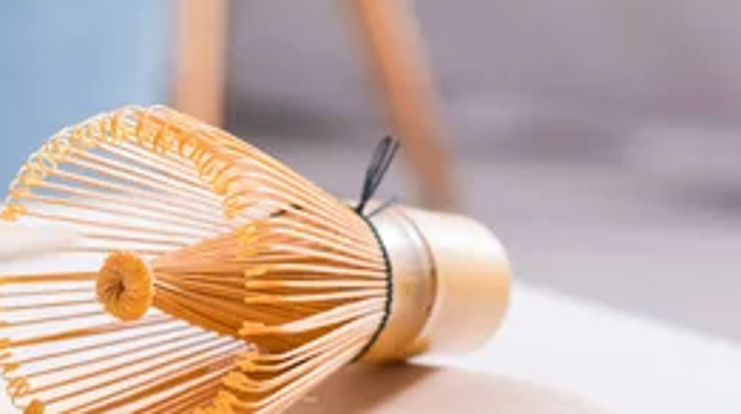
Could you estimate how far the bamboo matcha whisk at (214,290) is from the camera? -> Relative to the camera, the bamboo matcha whisk at (214,290) sits at a depth of 0.576 m.
